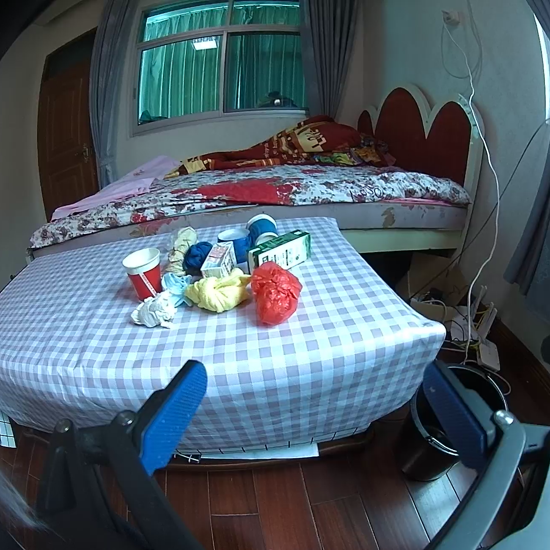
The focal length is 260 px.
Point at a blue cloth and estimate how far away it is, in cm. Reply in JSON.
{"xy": [173, 283], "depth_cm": 37.4}
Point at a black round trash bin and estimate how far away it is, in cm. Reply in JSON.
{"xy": [424, 453], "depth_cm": 40.3}
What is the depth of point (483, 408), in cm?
7.3
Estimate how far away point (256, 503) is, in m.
0.44
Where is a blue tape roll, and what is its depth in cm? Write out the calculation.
Position in the image: (262, 226)
Edges: (250, 232), (276, 224)
Span in pixels = √((276 − 250)² + (232 − 224)²) = 27 px
Physical span ≈ 5.8 cm
Depth = focal length × physical span / span in pixels = 260 × 5.8 / 27 = 55.9 cm
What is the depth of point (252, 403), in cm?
30.6
